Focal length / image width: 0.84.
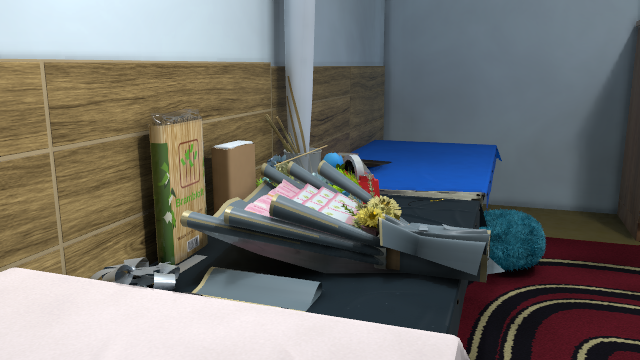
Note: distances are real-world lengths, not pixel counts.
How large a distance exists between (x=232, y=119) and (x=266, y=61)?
0.235 m

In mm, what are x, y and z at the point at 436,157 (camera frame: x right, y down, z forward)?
(413, -80, 1915)

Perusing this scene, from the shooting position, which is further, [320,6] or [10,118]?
[320,6]

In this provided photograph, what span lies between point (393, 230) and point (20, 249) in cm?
51.3

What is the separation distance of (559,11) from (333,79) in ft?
3.629

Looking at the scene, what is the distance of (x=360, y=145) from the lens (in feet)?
7.233

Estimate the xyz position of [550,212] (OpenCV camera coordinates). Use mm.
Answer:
(1005, 142, 2356)

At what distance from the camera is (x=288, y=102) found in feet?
4.497

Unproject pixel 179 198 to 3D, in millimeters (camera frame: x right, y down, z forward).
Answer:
(-237, 31, 913)

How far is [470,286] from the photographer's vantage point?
5.118ft

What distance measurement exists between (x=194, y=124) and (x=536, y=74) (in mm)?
1830

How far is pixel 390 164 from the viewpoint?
1.784 m

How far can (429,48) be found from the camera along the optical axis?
2.450m

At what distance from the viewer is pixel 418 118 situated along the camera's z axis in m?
2.528

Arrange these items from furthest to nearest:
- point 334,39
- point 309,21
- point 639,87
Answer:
point 639,87 > point 334,39 > point 309,21

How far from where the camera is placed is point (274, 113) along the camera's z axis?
4.528ft

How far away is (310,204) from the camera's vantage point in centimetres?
93.2

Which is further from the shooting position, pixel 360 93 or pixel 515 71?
pixel 515 71

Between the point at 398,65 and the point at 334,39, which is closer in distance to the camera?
the point at 334,39

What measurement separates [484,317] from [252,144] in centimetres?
74.2

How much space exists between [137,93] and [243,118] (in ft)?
1.220

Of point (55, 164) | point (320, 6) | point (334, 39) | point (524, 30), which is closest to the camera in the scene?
point (55, 164)

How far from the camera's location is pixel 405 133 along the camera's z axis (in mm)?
2563
